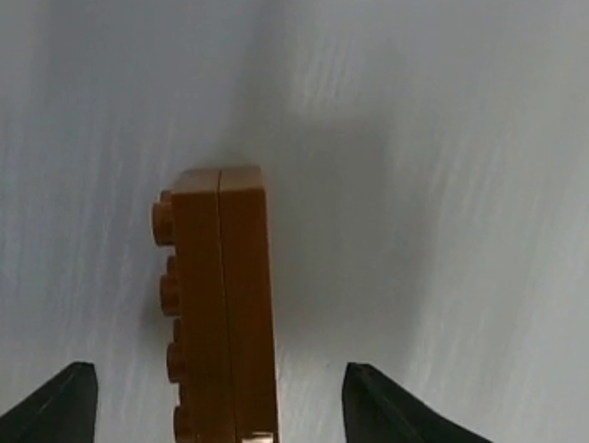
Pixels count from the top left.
The spot at pixel (526,55) is at a depth of 16 centimeters.
Comparing how far the spot at pixel (347,309) and the brown lego near (222,320) are from the camera, the farther is the spot at pixel (347,309).
Between the spot at pixel (208,201) and the spot at pixel (313,208), the one more in the foreground is the spot at pixel (208,201).
